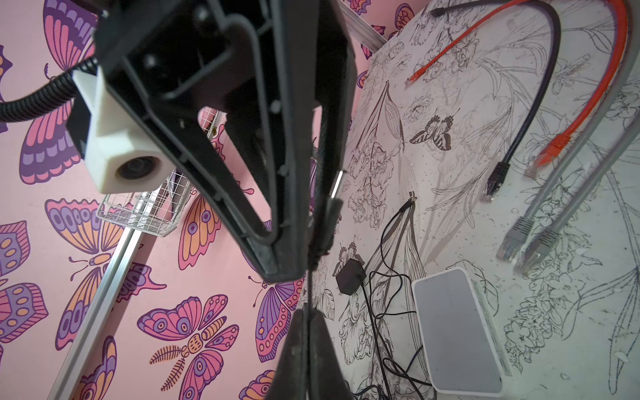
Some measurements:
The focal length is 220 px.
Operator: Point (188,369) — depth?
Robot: About 48.9 cm from the camera.
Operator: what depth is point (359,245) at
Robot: About 43.9 cm.
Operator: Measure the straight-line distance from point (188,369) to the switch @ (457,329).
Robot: It's about 53.7 cm.
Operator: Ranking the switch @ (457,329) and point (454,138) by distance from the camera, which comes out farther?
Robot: Point (454,138) is further away.
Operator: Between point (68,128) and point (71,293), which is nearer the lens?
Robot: Closer: point (68,128)
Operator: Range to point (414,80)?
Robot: Somewhere near 47.3 cm.
